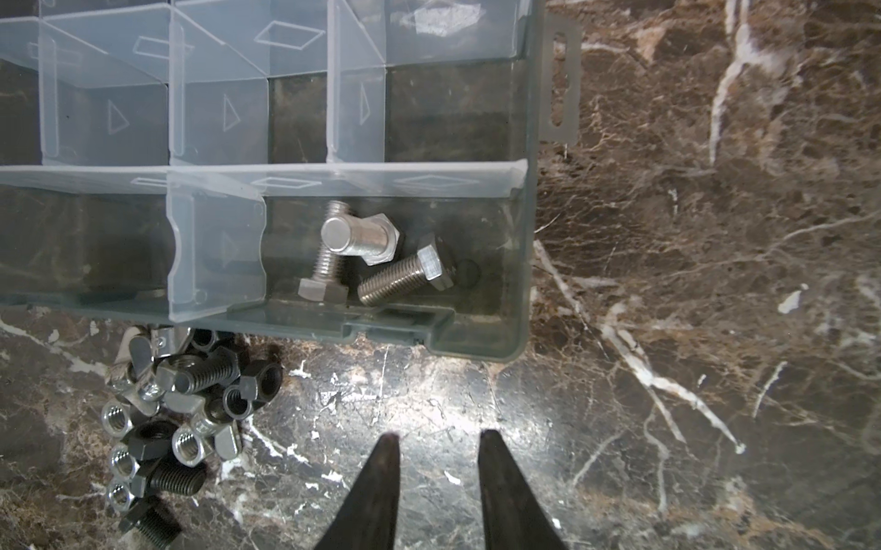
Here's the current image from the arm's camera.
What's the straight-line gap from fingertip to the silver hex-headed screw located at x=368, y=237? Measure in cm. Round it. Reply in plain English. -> Straight-line range from the fingertips to the silver hex-headed screw located at x=368, y=237: 8cm.
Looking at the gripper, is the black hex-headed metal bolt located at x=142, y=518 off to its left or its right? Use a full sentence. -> The lateral correction needed for the black hex-headed metal bolt located at x=142, y=518 is to the left.
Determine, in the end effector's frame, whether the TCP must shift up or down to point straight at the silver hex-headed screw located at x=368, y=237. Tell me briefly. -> Shift up.
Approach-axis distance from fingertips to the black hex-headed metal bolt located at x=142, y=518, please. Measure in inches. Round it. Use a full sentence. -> For the fingertips to be even with the black hex-headed metal bolt located at x=142, y=518, the arm must advance 2in.
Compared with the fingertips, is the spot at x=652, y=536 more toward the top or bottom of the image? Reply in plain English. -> The spot at x=652, y=536 is closer to the bottom edge than the fingertips.
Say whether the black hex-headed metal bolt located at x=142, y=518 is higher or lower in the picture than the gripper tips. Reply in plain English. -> In the picture, the black hex-headed metal bolt located at x=142, y=518 appears lower than the gripper tips.
